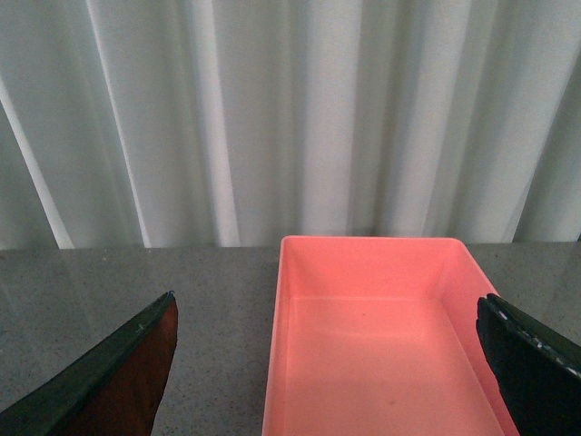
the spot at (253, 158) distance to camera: 59cm.
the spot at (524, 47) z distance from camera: 51cm.
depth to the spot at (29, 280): 58cm.
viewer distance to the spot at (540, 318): 50cm.
